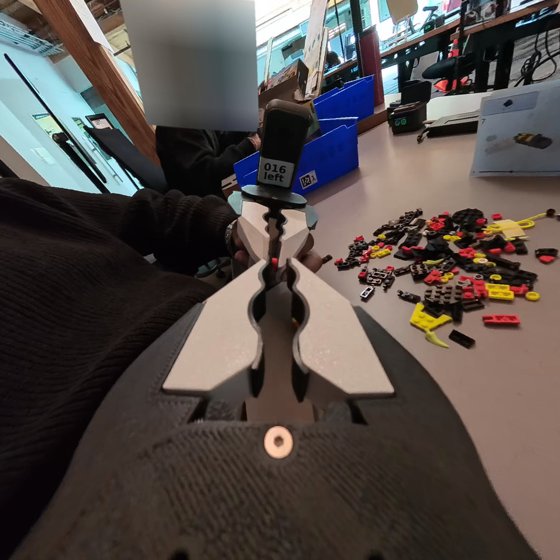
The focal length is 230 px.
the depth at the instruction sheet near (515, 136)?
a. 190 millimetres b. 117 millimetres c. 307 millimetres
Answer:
c. 307 millimetres
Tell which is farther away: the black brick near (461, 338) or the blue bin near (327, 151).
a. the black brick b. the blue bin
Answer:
b. the blue bin
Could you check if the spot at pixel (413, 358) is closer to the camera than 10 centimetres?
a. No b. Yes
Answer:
b. Yes
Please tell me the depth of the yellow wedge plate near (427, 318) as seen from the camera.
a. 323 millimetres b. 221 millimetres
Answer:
b. 221 millimetres
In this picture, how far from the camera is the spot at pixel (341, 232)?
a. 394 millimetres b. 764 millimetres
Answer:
a. 394 millimetres
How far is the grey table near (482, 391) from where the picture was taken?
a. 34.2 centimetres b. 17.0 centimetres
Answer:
b. 17.0 centimetres
